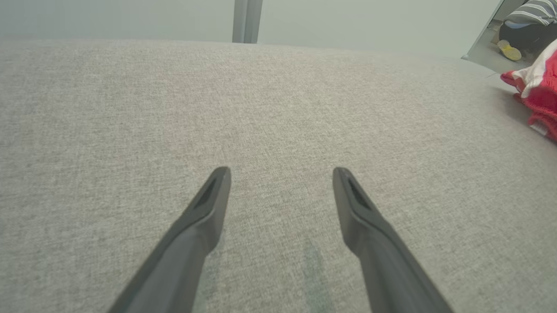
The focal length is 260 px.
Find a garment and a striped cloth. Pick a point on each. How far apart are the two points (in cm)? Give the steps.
Garment: pixel (532, 37), depth ≈ 185.1 cm
Striped cloth: pixel (555, 8), depth ≈ 170.8 cm
Offset in the image plane ≈ 16.9 cm
Depth offset = 185.1 - 170.8 = 14.3 cm
Straight-line distance = sqrt(offset in the image plane^2 + depth offset^2) = sqrt(16.9^2 + 14.3^2) = 22.1 cm
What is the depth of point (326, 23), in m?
0.70
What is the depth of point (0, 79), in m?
0.16
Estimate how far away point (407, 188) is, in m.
0.16
